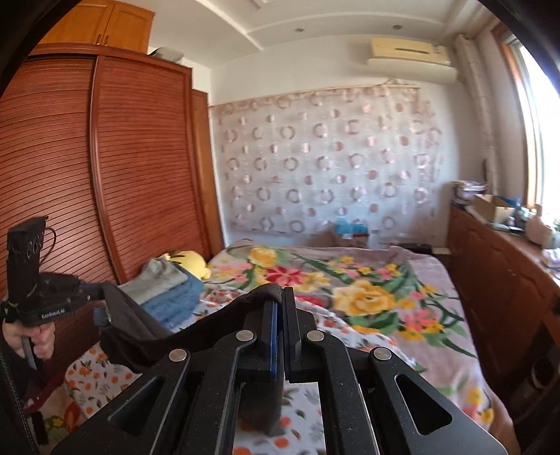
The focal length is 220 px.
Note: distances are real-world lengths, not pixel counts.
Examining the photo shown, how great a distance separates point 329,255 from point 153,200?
3.640 ft

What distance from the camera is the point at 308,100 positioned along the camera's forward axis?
68.38 inches

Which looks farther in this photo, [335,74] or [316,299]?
[335,74]

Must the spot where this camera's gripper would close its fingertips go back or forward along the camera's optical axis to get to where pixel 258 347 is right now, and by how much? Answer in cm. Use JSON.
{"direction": "back", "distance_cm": 5.4}

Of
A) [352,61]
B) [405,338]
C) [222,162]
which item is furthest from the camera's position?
[222,162]

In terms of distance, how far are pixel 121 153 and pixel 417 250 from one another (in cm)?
230.2

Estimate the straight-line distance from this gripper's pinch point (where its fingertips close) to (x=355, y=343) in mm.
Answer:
369

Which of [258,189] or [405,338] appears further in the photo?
[258,189]

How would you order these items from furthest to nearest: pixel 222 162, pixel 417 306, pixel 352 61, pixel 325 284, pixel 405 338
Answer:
1. pixel 222 162
2. pixel 352 61
3. pixel 325 284
4. pixel 417 306
5. pixel 405 338

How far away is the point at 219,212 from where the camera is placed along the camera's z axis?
93.66 inches

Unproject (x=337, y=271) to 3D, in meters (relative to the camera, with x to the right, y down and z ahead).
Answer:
(0.329, 0.185, 1.181)

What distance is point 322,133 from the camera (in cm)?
181.5

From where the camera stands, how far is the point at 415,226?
5.775 feet

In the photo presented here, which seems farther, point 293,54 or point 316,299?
point 293,54

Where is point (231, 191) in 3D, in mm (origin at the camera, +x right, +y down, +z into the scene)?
(-519, -525, 2354)

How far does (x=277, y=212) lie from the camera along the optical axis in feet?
7.422

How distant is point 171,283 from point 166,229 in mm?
769

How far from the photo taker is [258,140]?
2041 mm

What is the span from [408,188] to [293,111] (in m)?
1.287

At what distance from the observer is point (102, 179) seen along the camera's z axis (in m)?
0.727

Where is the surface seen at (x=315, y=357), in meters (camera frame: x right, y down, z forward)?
(0.014, 0.043, 0.070)

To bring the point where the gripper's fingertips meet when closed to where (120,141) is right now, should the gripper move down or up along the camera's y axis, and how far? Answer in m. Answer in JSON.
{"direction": "up", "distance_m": 0.515}

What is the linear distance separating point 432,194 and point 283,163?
4.821ft

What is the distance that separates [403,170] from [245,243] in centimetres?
152.0

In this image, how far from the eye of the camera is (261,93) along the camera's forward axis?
1861 mm

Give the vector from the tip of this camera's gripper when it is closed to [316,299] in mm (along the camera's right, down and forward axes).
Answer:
(176, 248, 853)

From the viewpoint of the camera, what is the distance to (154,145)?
0.995 m
